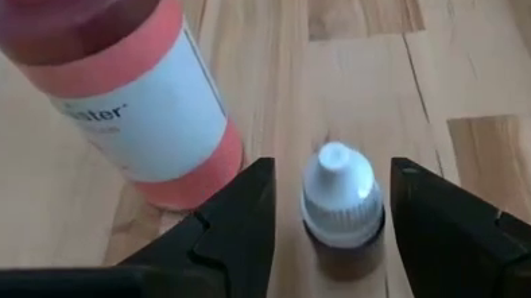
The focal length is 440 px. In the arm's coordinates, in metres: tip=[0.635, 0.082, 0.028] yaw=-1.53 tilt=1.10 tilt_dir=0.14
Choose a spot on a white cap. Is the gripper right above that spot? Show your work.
White cap: at (340, 201)
Where the gripper would land: (337, 174)
Error right in the image: about 0.000 m
Error up in the image: about -0.013 m
Image right, in the arm's axes = (cos(yaw), sin(yaw)) = (cos(-1.53), sin(-1.53)) = (0.041, -0.999)
Image up, in the arm's axes = (-sin(yaw), cos(yaw)) = (0.999, 0.041)
Move = error right * image right + error up * image up = 0.000 * (0.041, -0.999) + (-0.013) * (0.999, 0.041) = (-0.013, -0.001) m
Target = tip + move = (0.635, 0.082) + (-0.013, -0.001) = (0.622, 0.081) m
Distance to move = sqrt((-0.013)^2 + (-0.001)^2) = 0.013 m
Lined up (within 0.02 m)? 0.013 < 0.02, so yes
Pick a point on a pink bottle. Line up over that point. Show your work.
Pink bottle: at (77, 10)
Where the gripper would land: (337, 174)
Error right in the image: about -0.037 m
Error up in the image: about 0.000 m
Image right, in the arm's axes = (cos(yaw), sin(yaw)) = (cos(-1.53), sin(-1.53)) = (0.041, -0.999)
Image up, in the arm's axes = (-sin(yaw), cos(yaw)) = (0.999, 0.041)
Move = error right * image right + error up * image up = -0.037 * (0.041, -0.999) + 0.000 * (0.999, 0.041) = (-0.002, 0.037) m
Target = tip + move = (0.635, 0.082) + (-0.002, 0.037) = (0.633, 0.119) m
Distance to move = sqrt((-0.002)^2 + 0.037^2) = 0.037 m
Lined up to begin with (within 0.02 m)? 0.037 >= 0.02, so no
